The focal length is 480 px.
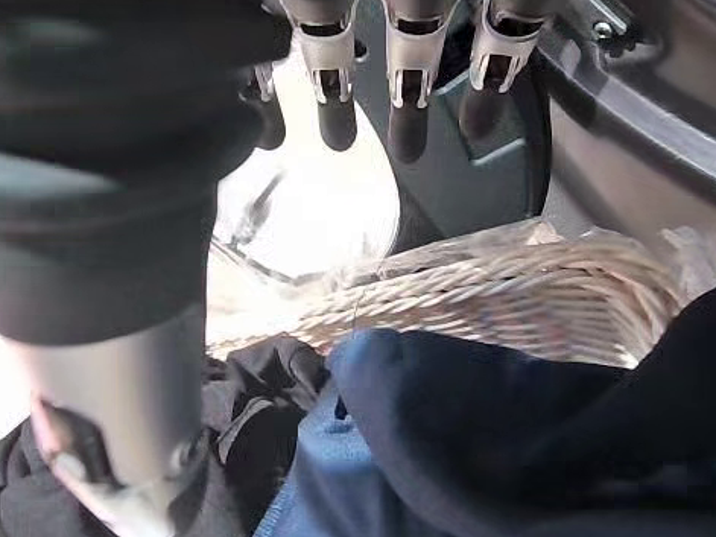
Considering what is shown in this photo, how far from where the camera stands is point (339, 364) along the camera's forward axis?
117mm

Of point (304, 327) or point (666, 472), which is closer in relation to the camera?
point (666, 472)

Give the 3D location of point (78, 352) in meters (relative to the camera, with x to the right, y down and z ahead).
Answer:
(-0.037, 0.011, 0.063)

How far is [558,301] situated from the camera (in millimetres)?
177

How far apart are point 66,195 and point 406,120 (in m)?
0.126

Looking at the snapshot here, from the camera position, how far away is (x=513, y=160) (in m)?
0.258

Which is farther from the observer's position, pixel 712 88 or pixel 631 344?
pixel 712 88

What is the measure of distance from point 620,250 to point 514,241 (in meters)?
0.036

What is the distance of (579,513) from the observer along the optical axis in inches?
3.13

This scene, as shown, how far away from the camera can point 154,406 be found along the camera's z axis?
7.3 centimetres

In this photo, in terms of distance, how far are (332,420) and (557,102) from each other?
218 mm

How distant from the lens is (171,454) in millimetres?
80

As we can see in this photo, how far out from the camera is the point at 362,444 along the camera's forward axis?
148 mm

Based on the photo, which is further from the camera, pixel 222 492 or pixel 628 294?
pixel 222 492

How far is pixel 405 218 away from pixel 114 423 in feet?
0.877

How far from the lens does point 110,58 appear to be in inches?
1.79

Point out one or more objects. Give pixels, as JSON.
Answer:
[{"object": "navy garment", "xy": [569, 455]}]

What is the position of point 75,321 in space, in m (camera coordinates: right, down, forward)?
(-0.036, 0.007, 0.061)
